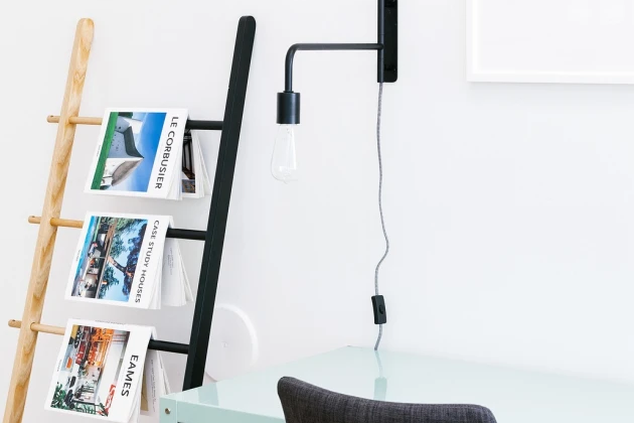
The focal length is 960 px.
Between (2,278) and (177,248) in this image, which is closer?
(177,248)

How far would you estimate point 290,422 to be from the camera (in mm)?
1392

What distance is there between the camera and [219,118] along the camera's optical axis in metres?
2.25

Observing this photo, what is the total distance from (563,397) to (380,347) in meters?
0.48

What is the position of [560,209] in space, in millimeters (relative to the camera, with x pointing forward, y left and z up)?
(1887, -476, 3)

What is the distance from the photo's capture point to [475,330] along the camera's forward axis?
198 centimetres

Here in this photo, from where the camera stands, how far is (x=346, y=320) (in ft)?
6.96

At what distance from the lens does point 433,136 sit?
2.01 m

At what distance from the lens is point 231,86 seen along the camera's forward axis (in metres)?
2.14

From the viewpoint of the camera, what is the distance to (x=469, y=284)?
78.2 inches

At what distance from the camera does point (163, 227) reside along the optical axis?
2.16 meters

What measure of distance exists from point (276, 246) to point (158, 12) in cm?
64

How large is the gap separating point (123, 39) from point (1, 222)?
614mm

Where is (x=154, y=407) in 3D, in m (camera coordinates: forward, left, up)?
(2.17, 0.37, -0.45)

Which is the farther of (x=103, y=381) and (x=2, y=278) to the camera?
(x=2, y=278)

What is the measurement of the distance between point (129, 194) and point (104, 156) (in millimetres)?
138

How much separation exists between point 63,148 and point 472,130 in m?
1.02

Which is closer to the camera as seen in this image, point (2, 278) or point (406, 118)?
point (406, 118)

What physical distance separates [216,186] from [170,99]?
0.32 m

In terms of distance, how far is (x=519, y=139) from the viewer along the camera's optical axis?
1.92 m

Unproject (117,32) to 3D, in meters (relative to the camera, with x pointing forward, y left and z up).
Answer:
(2.38, 0.50, 0.44)
